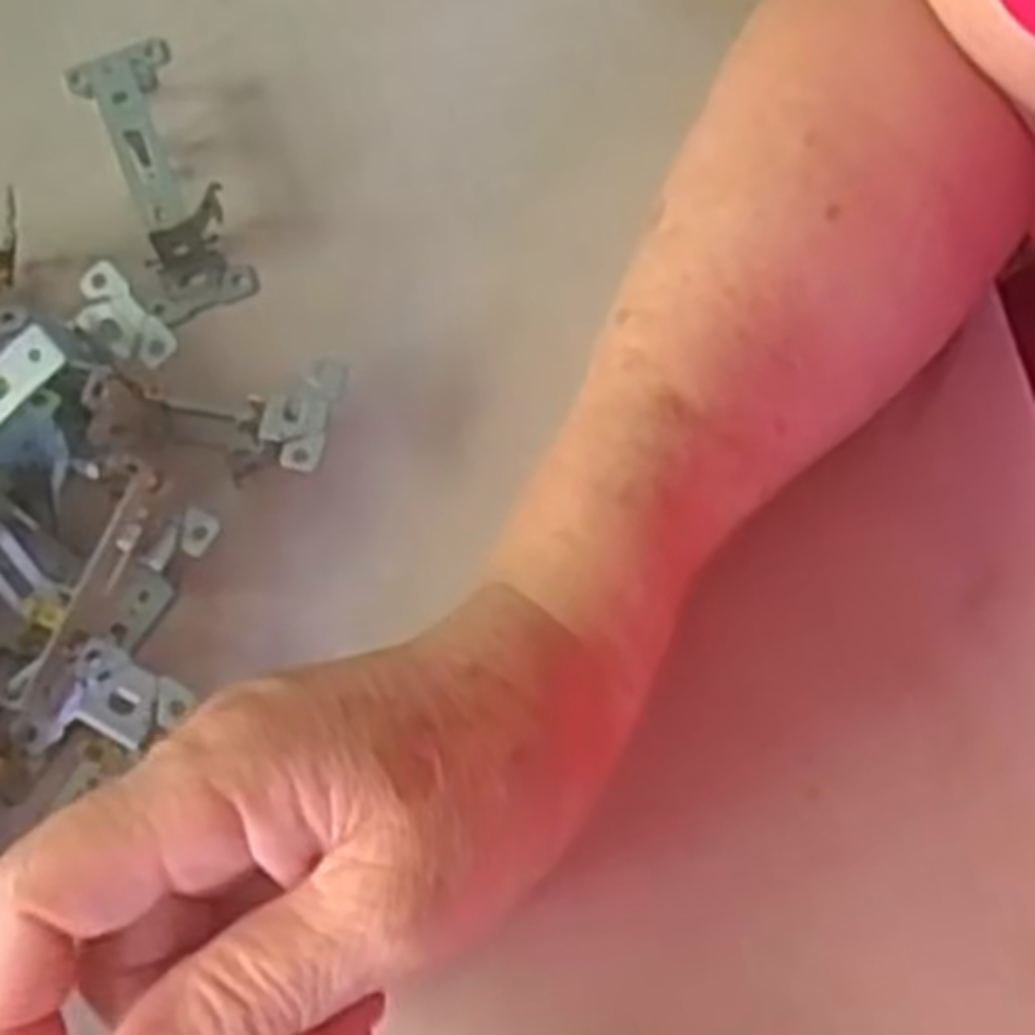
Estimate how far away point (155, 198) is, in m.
0.434
